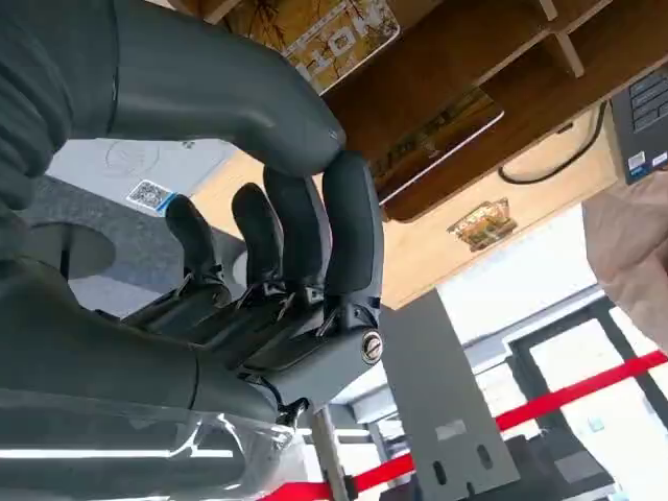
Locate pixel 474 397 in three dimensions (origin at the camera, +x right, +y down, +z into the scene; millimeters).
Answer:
(311, 325, 993)

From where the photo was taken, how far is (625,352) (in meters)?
2.877

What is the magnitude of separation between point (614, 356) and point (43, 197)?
10.502 ft

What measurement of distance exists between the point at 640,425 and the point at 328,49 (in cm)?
340.7

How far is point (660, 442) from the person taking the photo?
8.748 feet

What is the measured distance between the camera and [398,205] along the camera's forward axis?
0.213 m

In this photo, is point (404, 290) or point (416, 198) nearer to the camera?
point (416, 198)

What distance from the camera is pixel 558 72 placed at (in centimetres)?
18.8

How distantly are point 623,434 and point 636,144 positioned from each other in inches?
120.44

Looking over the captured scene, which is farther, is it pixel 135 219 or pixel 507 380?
pixel 507 380

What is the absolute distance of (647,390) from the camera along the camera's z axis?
2785 millimetres

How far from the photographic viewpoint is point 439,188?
204 millimetres

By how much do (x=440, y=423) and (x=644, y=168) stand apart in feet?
2.301

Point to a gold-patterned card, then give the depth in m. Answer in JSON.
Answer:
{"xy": [328, 36], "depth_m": 0.162}

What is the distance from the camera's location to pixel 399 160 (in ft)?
0.602

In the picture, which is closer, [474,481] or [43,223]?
[474,481]

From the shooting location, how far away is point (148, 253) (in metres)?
1.495

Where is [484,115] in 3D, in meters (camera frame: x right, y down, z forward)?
(0.053, -0.047, 0.157)
